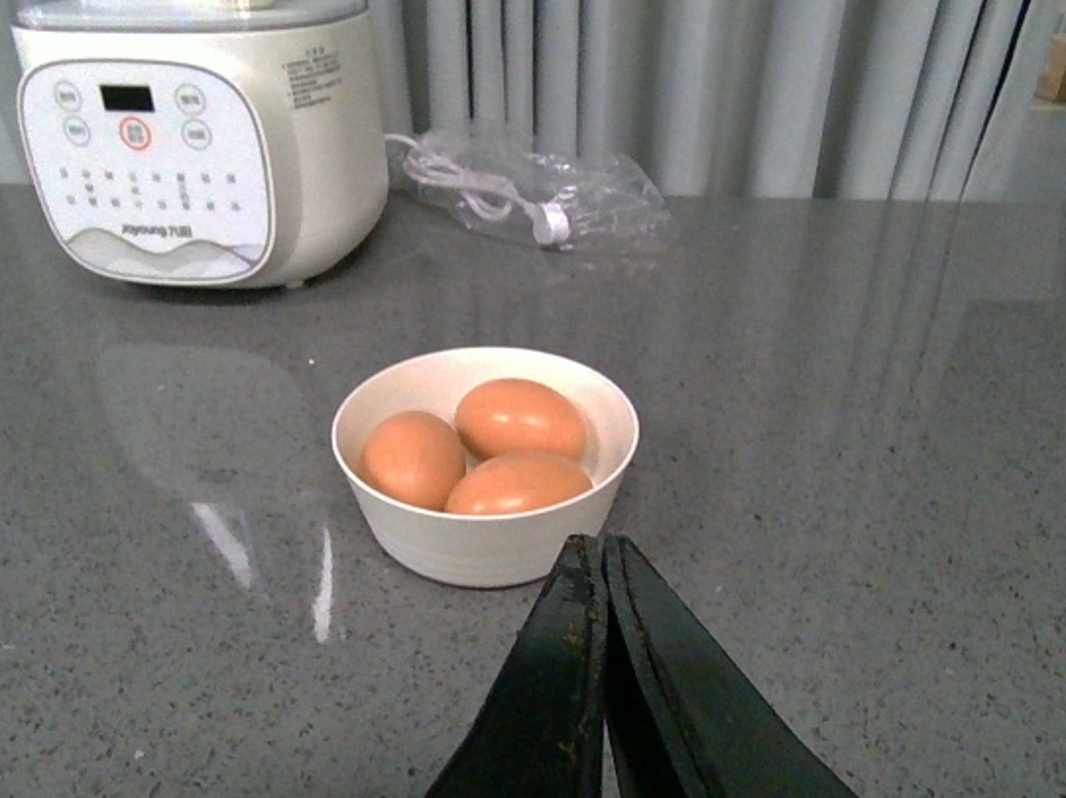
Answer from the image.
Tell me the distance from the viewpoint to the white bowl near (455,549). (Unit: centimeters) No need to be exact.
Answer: 27
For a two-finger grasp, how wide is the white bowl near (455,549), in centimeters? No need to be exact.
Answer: 11
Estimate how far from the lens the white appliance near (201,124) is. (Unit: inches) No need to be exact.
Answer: 17
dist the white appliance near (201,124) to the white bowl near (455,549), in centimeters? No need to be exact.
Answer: 30
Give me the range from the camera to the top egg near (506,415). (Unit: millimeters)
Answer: 325
